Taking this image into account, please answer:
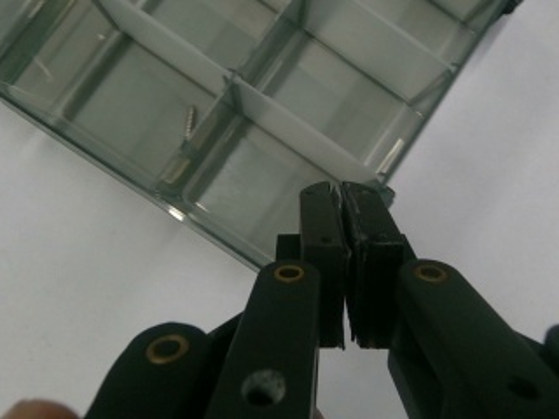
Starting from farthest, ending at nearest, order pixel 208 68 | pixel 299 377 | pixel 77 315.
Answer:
pixel 77 315
pixel 208 68
pixel 299 377

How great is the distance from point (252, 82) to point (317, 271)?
122mm

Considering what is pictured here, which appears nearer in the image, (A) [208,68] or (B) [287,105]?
(A) [208,68]

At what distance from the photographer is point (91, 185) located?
6.67 inches

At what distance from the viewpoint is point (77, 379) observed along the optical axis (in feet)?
0.551

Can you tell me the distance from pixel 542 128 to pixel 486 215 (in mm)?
52

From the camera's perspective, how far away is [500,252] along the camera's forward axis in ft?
0.582

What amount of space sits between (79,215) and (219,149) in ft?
0.221

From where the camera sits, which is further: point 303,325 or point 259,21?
point 259,21

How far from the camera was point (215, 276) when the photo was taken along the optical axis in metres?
0.171

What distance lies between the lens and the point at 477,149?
17.8 cm

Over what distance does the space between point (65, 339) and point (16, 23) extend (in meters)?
0.129

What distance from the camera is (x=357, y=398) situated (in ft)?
0.569

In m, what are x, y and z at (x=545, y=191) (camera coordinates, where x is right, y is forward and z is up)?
(0.131, 0.179, 0.009)

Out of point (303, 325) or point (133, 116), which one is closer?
point (303, 325)

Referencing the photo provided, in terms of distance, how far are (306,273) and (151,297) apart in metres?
0.118

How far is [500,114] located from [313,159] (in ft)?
0.317

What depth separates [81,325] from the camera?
168 millimetres

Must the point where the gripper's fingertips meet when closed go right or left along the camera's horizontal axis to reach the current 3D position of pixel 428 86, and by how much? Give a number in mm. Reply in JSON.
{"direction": "right", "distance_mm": 46}

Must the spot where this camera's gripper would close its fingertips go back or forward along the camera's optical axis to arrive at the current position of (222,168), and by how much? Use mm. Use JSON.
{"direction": "forward", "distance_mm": 60}

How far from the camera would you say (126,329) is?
0.554 feet

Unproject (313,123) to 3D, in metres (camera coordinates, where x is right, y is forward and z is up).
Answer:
(0.016, 0.174, 0.040)

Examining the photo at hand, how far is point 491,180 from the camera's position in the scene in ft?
0.584

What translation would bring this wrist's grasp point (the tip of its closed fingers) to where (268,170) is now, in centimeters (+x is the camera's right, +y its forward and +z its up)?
(-2.0, 6.1, 2.0)

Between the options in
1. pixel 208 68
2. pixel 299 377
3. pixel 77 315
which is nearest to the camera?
pixel 299 377

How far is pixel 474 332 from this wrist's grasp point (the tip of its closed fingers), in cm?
5.9

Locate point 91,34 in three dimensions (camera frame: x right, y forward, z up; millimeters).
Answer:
(-82, 169, 77)
